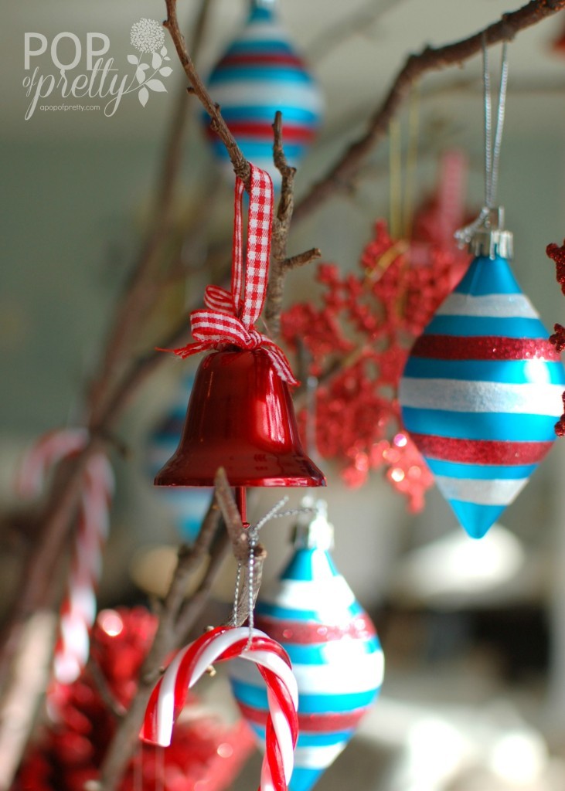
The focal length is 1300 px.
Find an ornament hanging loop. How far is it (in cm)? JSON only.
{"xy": [490, 212], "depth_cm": 44.5}
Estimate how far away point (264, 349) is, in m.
0.403
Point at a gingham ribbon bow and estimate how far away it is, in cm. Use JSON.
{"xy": [246, 296], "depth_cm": 39.2}
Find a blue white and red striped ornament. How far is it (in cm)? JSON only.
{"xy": [482, 390], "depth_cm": 41.6}
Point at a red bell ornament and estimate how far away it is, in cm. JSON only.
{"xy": [240, 377], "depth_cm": 39.7}
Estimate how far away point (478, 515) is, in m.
0.437
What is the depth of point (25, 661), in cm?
61.1
